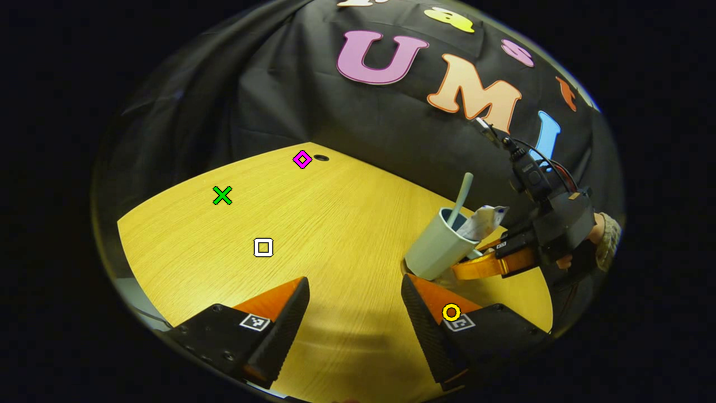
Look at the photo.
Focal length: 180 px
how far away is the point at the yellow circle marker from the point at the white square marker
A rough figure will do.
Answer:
9 inches
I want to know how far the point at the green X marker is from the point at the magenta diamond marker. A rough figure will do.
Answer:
12 inches
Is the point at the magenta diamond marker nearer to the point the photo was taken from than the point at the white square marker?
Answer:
no
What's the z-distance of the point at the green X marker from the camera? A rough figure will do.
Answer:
11 inches
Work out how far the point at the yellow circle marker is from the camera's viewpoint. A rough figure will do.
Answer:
3 inches
